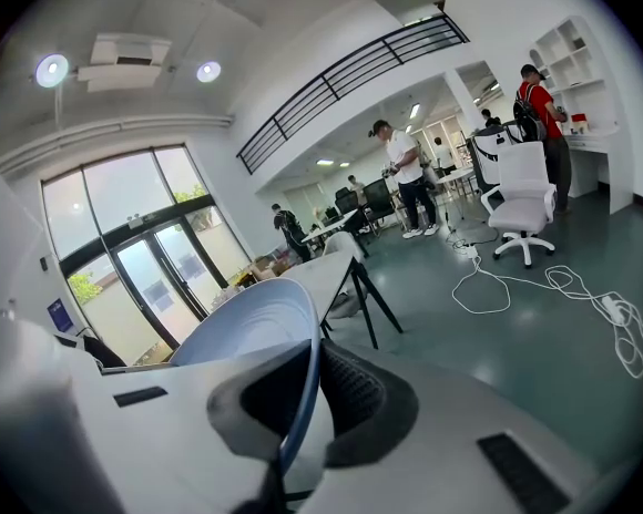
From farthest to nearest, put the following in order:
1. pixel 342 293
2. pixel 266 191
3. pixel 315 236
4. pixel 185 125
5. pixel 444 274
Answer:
pixel 266 191
pixel 185 125
pixel 315 236
pixel 444 274
pixel 342 293

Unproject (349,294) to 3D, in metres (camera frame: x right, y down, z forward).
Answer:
(0.182, 0.240, 1.056)

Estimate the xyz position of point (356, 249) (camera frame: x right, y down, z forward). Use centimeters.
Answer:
(22.7, -4.7, 107.5)

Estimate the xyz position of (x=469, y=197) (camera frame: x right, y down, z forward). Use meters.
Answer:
(2.768, -1.114, 2.449)

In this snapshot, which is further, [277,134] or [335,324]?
[277,134]

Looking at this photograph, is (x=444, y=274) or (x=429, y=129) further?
(x=429, y=129)

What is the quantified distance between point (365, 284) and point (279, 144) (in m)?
4.241

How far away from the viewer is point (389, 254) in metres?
2.239

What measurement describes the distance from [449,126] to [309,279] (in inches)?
351.74

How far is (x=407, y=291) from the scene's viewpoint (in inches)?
55.76

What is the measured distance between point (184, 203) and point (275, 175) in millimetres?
2276

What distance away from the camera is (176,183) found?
9.644 feet

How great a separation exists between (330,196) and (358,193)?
3.967 meters

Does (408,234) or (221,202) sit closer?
(408,234)

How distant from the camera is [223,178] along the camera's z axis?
12.075ft

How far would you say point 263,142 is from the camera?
377.5 centimetres

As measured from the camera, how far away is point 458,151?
5387mm

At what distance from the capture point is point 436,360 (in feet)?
2.508

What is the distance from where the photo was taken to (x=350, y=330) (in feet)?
4.460

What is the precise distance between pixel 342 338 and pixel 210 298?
2.967 meters

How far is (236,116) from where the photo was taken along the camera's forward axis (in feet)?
11.901

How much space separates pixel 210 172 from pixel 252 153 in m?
1.302

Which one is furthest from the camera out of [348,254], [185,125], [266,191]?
[266,191]
